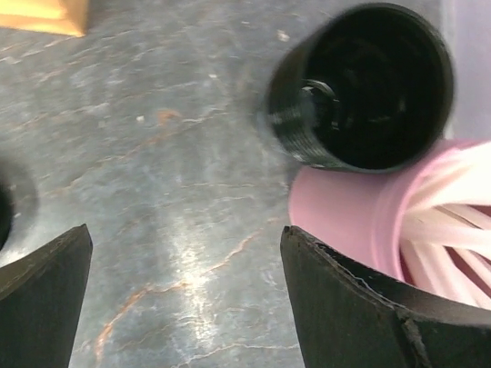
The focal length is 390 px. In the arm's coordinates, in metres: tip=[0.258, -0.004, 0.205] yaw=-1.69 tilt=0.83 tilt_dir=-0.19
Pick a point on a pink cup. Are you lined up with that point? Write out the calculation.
Pink cup: pixel (347, 206)
Where the gripper would land if lowered vertically: (168, 195)
Gap right in the picture ≈ 0.113 m
Gap up in the picture ≈ 0.000 m
Picture right, in the arm's axes = (cos(yaw), sin(yaw)) = (cos(-1.69), sin(-1.69)) = (-0.119, -0.993)
Picture up, in the arm's axes = (-sin(yaw), cos(yaw)) = (0.993, -0.119)
Move = gap right × picture right + gap up × picture up = 0.113 × (-0.119, -0.993) + 0.000 × (0.993, -0.119) = (-0.013, -0.112) m
Target = tip + move = (0.258, -0.004) + (-0.013, -0.112) = (0.245, -0.116) m
Distance to move = √((-0.013)² + (-0.112)²) = 0.113 m
Lined up (within 0.02 m)? 0.113 ≥ 0.02, so no
